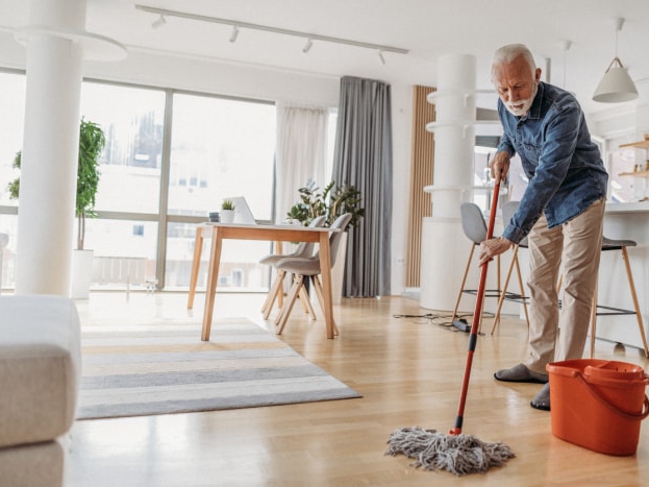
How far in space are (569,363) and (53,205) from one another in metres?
3.90

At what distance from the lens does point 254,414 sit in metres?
1.84

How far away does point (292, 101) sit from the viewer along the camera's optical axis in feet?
21.0

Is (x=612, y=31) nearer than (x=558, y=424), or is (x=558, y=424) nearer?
(x=558, y=424)

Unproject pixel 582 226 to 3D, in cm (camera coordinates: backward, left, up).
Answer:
(-209, -101, 7)

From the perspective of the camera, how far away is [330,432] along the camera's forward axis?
5.56ft

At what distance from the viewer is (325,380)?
7.61ft

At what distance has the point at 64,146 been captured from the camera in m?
4.26

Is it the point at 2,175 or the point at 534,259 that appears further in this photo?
the point at 2,175

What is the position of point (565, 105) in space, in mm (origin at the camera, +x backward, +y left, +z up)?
(-1981, -891, 509)

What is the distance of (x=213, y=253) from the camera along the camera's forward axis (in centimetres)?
314

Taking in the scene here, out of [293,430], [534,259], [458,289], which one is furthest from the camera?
[458,289]

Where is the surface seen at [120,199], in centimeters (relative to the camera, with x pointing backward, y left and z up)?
(-598, 228, 49)

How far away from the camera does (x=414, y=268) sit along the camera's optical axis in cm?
682

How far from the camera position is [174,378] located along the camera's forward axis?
227cm

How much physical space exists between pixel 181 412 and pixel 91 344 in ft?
4.38

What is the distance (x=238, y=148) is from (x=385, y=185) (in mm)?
1856

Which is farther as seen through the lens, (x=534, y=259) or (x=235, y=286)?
(x=235, y=286)

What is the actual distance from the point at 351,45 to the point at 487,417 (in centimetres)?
439

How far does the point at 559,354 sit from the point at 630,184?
6856mm

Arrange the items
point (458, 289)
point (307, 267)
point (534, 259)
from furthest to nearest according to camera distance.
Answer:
1. point (458, 289)
2. point (307, 267)
3. point (534, 259)

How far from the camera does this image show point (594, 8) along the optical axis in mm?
4435

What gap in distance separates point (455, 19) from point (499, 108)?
2.86 meters
